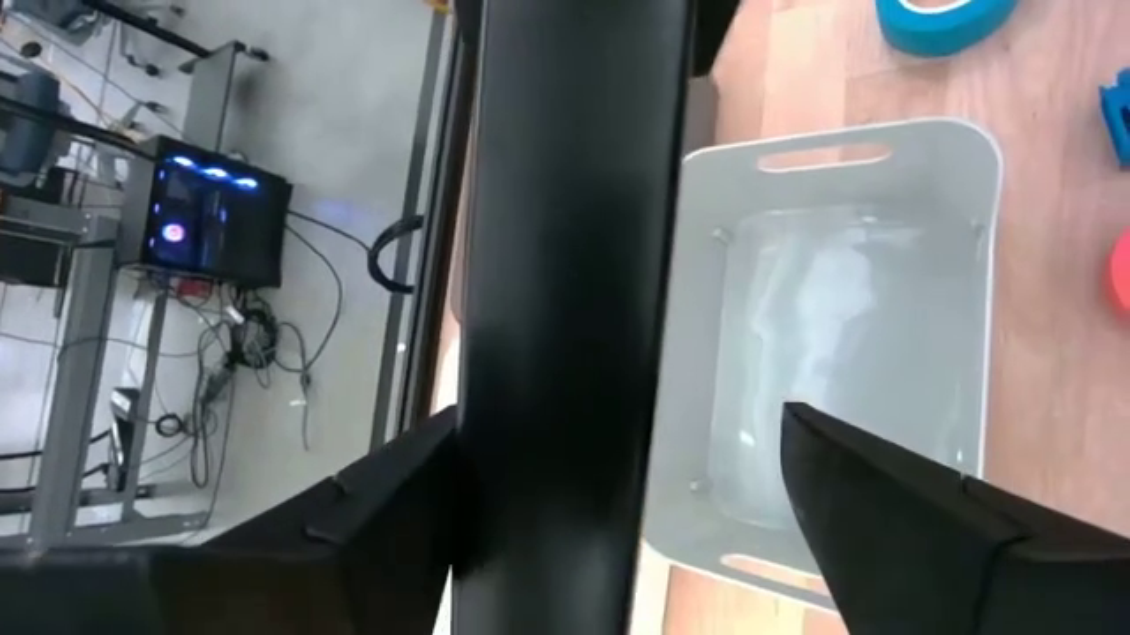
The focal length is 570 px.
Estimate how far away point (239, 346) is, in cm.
196.8
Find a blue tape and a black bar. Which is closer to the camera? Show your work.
Blue tape: pixel (924, 32), depth ≈ 28.3 cm
Black bar: pixel (587, 59), depth ≈ 7.6 cm
Depths: 7.6 < 28.3
Closer to the camera: black bar
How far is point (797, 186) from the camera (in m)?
0.290
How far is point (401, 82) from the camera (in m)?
1.949
